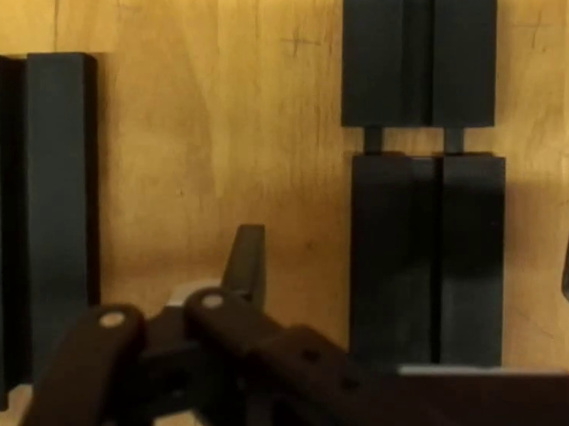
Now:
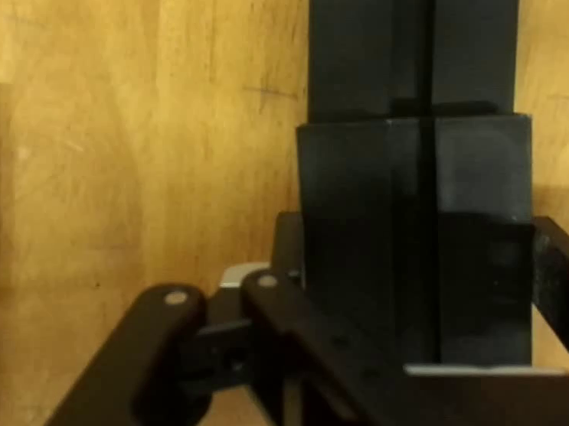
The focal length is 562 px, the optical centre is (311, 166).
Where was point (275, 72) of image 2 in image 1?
[302, 26]
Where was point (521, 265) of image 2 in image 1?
moved
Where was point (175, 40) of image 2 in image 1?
[230, 10]
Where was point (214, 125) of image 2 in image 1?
[261, 69]
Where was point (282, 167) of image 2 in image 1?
[313, 96]
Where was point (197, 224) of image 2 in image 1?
[253, 144]
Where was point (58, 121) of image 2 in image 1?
[150, 76]
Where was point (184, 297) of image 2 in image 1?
on the gripper
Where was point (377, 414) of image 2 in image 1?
on the gripper
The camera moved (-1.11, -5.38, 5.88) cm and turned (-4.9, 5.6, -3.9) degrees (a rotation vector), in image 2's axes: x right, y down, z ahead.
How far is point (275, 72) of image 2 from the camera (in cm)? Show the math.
In image 1: (302, 26)
Lens distortion: small
Corrected for the turn = (302, 26) rotated by (4.9, -5.6, 3.9) degrees = (257, -29)
Parallax in y = -29 − 72 = -101 px
Pixels from centre = -29 − 166 = -195 px
Depth = (focal length × move down − pixels from centre × move ahead) ÷ parallax = (562 × (-5.38) − (-195) × 5.88) ÷ (-101) = (-3023.56 − (-1146.6)) ÷ (-101) = -1876.96 ÷ (-101) = 18.6 cm
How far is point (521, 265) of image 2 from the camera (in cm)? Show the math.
In image 1: it moved, so can't triangulate
Depth ≈ 15.2 cm
